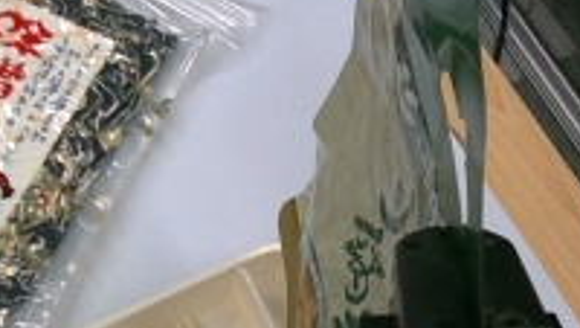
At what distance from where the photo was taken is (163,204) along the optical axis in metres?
0.335

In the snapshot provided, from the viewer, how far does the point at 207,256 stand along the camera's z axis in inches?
12.88

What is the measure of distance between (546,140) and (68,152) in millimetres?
293

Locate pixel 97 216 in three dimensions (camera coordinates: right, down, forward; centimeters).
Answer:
(-8.9, 2.6, 31.6)

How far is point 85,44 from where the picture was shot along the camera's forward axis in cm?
35.0

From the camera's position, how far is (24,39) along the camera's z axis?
13.59 inches

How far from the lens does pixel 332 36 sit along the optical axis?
0.396m

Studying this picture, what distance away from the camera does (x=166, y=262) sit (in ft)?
1.058

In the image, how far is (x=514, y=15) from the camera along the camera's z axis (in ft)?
4.385

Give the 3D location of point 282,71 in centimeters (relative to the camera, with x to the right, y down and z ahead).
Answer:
(-0.2, -5.3, 38.1)

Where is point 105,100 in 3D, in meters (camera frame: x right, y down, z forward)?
(-0.090, -0.031, 0.340)

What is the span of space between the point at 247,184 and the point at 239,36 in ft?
0.297

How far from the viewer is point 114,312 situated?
0.308 metres

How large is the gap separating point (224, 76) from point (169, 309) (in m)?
0.147

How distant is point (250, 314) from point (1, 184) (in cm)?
12.7

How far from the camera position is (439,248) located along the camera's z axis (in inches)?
3.80
